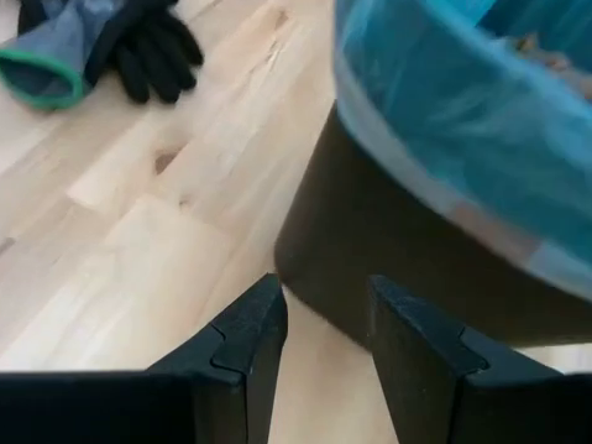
sensor-to-pixel [218, 264] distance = 31.0 cm.
pixel [330, 271] depth (from camera) = 25.6 cm.
pixel [194, 361] observed depth = 6.1 cm.
range to pixel [440, 424] = 6.6 cm.
pixel [256, 360] distance to camera = 6.6 cm.
